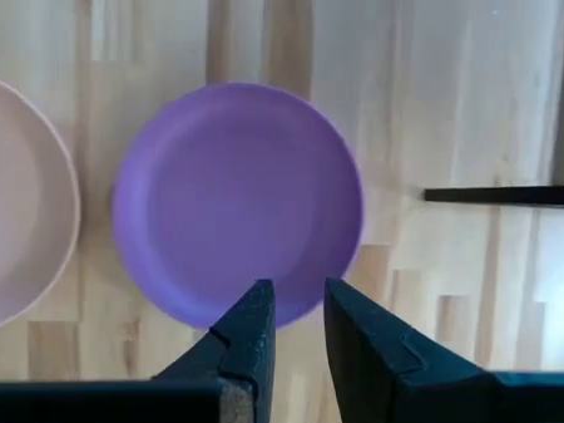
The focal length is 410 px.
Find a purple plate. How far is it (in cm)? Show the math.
Pixel: (238, 200)
Edges: (112, 205), (362, 205)
Apparent size = 362 - 112 = 250 px
True size ~ 19.7 cm
Depth = focal length * true size / apparent size = 410 * 19.7 / 250 = 32.3 cm
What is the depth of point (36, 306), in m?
0.33
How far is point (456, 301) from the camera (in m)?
0.38
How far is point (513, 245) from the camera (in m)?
0.38
